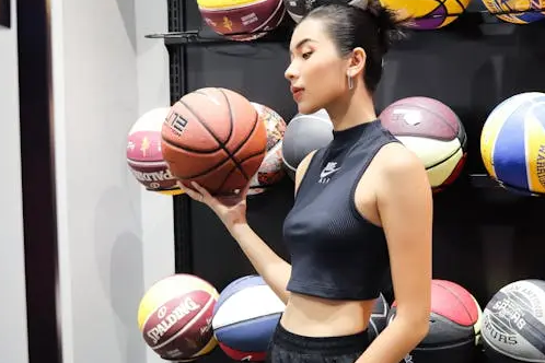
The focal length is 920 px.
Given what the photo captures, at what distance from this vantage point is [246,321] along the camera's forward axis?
2944mm

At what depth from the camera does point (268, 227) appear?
3.54 metres

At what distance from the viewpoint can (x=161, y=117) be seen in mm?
3104

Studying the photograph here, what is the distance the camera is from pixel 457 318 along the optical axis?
2771 millimetres

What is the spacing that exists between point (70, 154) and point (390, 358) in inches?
59.0

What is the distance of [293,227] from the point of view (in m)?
2.27

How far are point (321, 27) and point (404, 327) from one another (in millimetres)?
756

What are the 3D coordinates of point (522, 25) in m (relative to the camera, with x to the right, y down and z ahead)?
(0.86, -0.54, 3.13)

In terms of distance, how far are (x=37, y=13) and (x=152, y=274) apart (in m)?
2.97

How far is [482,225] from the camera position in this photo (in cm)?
322

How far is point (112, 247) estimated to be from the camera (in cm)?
344

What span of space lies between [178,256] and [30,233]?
9.12ft

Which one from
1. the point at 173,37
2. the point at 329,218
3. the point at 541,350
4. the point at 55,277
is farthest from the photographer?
the point at 173,37

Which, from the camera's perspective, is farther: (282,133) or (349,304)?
(282,133)

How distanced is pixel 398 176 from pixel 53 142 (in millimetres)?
1371

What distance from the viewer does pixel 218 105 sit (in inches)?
103

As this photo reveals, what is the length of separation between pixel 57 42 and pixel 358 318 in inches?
58.2

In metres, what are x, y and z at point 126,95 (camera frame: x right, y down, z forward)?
(-0.56, -0.33, 3.57)

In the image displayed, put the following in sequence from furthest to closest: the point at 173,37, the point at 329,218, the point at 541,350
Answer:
the point at 173,37 → the point at 541,350 → the point at 329,218

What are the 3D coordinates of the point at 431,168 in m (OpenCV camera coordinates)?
(0.49, -0.04, 2.80)

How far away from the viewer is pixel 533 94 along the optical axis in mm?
2762

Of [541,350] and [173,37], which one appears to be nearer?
[541,350]

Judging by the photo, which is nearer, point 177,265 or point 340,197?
point 340,197
